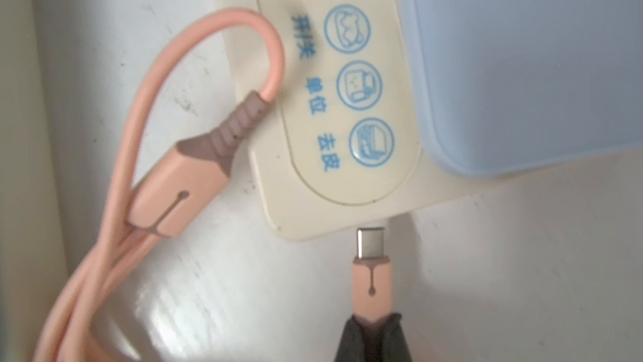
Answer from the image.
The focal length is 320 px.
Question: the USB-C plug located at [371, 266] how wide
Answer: Around 0.010 meters.

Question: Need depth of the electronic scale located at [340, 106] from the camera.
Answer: Around 0.093 meters.

